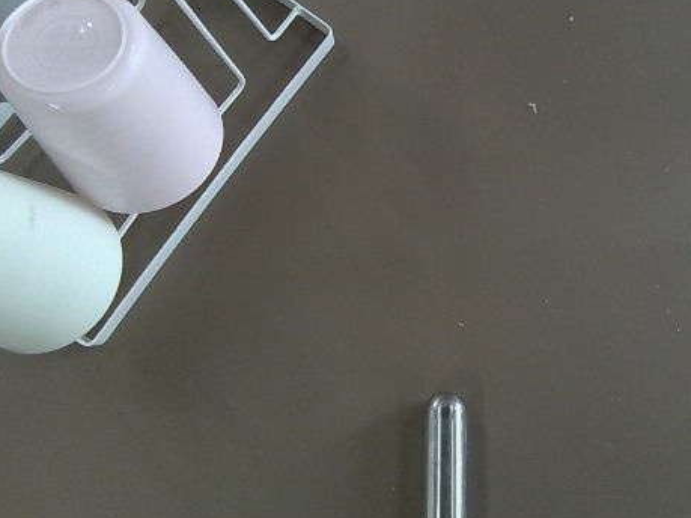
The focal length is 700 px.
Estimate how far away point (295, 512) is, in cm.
38.6
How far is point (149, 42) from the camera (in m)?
0.271
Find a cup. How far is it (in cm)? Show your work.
Position in the image: (104, 94)
Edges: (28, 0), (185, 197)
Span in pixels = √((185 − 28)² + (197 − 0)²) = 252 px
Physical span ≈ 10.0 cm
Depth = focal length × physical span / span in pixels = 700 × 10.0 / 252 = 27.8 cm
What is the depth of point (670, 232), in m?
0.420
